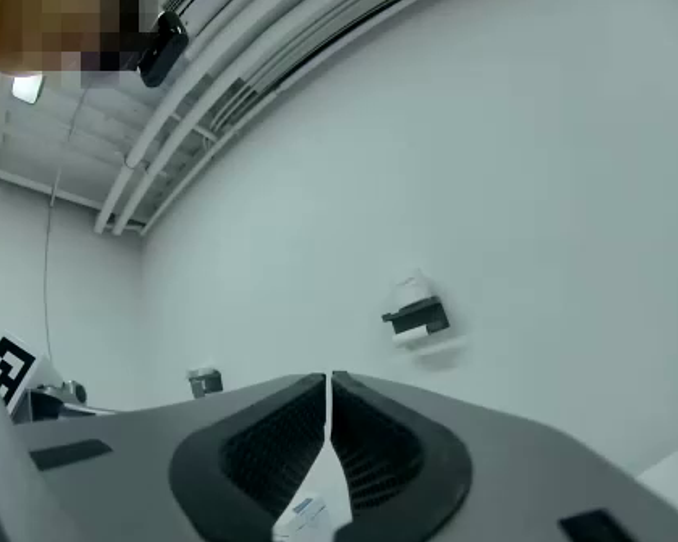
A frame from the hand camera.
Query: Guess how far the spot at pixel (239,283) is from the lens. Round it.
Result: 117 centimeters.
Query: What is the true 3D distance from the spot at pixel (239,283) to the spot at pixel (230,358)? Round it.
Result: 38 centimeters.
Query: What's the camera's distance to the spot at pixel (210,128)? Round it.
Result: 138 centimeters.
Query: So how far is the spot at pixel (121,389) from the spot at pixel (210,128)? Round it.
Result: 204 centimeters.
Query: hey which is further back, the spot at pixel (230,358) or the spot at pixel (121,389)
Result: The spot at pixel (121,389).
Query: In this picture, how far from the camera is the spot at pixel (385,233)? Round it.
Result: 84 centimeters.
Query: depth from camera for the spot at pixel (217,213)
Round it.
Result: 141 centimeters.
